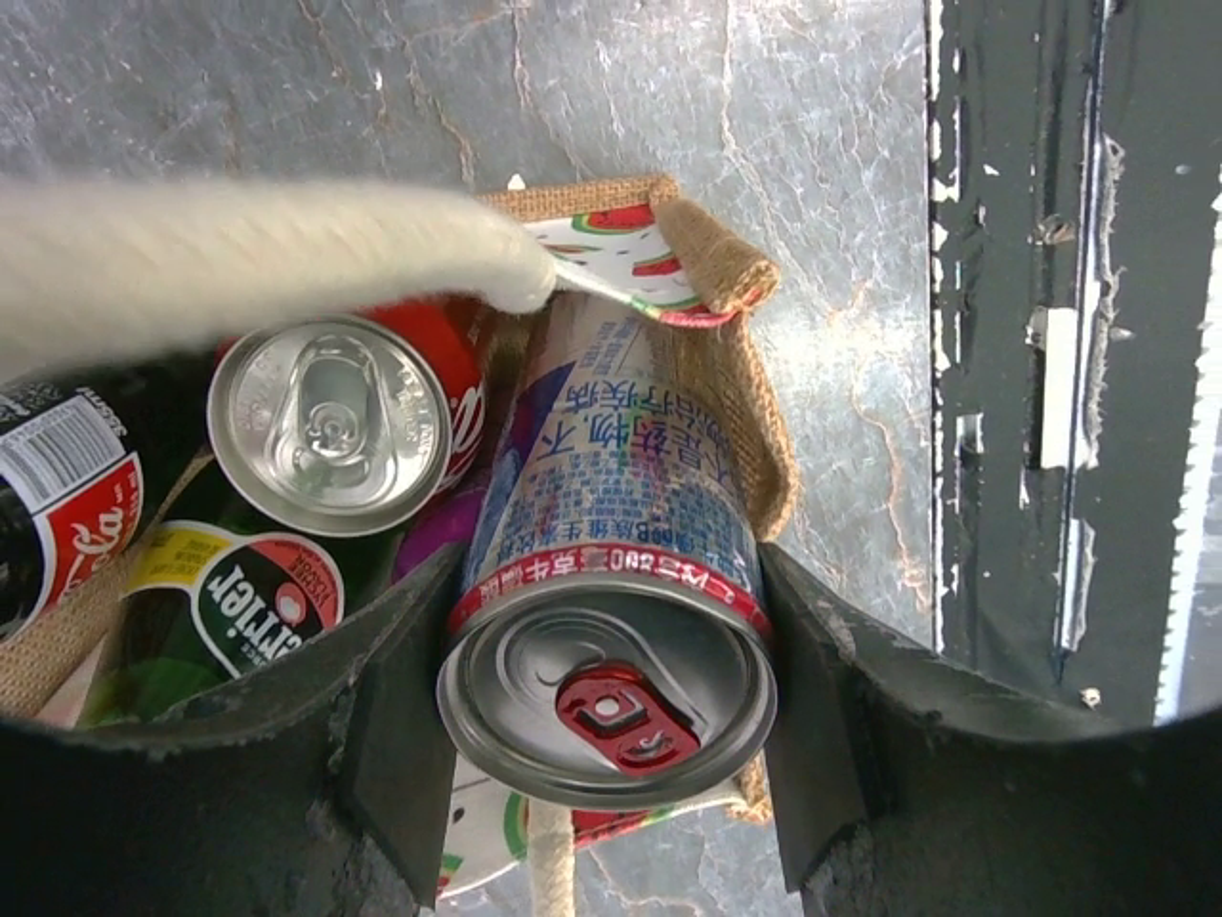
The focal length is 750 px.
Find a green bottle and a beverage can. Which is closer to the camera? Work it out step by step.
Green bottle: pixel (231, 591), depth ~ 17.0 cm
Beverage can: pixel (608, 682), depth ~ 10.7 cm
Compare the depths: 10.7 < 17.0
Answer: beverage can
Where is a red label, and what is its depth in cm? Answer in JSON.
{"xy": [90, 526], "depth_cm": 15.3}
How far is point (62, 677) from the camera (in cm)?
22.2
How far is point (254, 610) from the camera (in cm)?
17.1
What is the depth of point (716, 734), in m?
0.12
